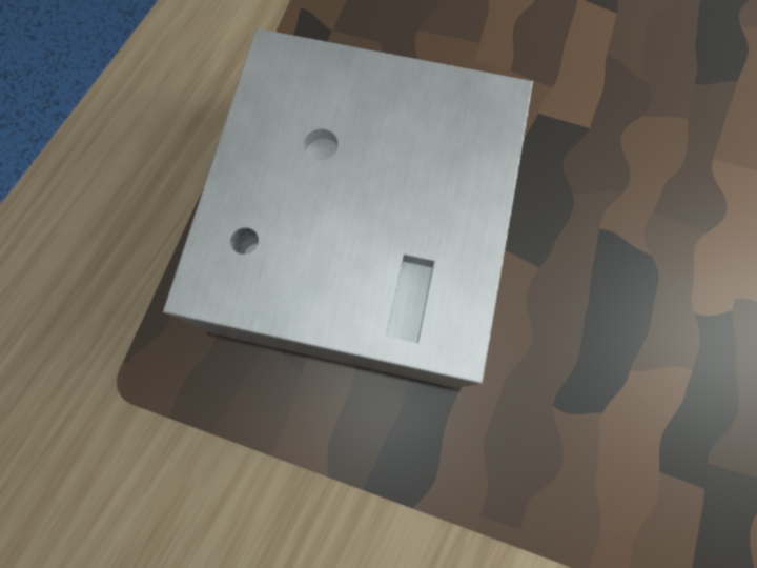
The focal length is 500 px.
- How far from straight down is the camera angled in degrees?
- Roughly 14 deg
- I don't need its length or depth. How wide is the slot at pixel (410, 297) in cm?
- Roughly 1.5 cm
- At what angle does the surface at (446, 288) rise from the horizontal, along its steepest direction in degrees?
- Roughly 0 deg
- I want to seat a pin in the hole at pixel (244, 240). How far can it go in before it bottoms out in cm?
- Roughly 2.4 cm
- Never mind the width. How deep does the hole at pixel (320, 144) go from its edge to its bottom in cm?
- Roughly 0.9 cm
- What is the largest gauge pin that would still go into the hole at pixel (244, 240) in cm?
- Roughly 1.3 cm
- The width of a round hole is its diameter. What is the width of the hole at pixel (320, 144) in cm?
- Roughly 1.7 cm
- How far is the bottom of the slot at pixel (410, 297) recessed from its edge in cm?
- Roughly 1.2 cm
